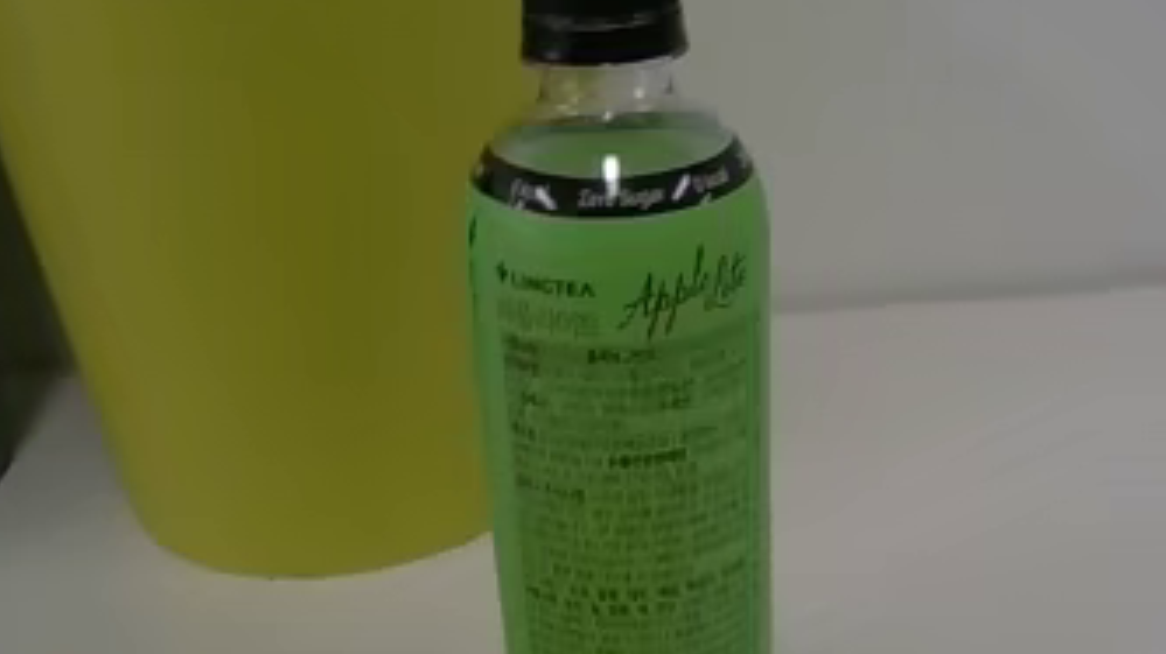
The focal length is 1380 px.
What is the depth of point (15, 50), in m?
0.360
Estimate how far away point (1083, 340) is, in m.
0.553
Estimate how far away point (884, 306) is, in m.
0.595
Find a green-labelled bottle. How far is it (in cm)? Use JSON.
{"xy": [621, 274], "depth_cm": 25.3}
